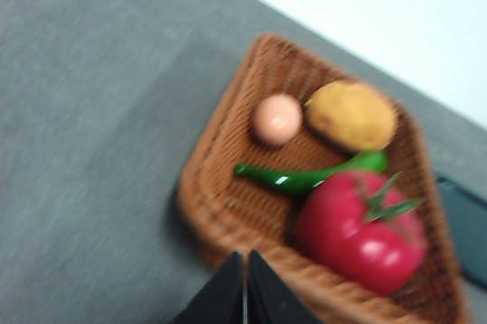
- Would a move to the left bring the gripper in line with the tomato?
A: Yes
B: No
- B
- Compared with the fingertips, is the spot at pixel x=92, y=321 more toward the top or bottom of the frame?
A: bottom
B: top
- A
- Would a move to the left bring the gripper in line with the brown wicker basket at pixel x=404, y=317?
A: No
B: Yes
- A
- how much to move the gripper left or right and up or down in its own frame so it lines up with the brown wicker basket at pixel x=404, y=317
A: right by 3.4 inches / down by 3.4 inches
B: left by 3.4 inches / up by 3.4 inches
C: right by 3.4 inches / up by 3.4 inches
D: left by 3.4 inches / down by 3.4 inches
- A
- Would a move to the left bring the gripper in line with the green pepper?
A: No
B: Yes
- A
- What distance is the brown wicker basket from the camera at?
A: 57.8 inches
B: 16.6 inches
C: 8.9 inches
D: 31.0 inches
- C
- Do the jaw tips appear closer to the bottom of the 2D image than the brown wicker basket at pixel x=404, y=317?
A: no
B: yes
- A
